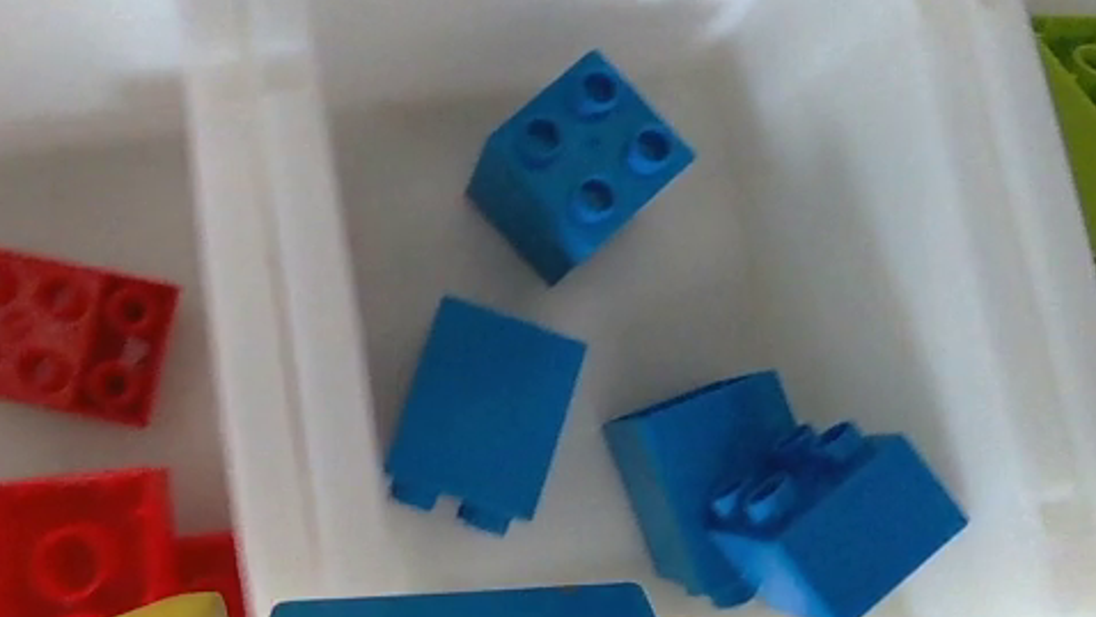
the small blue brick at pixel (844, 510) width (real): 37 millimeters
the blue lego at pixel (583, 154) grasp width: 42 millimeters
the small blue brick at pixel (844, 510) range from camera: 154 millimeters
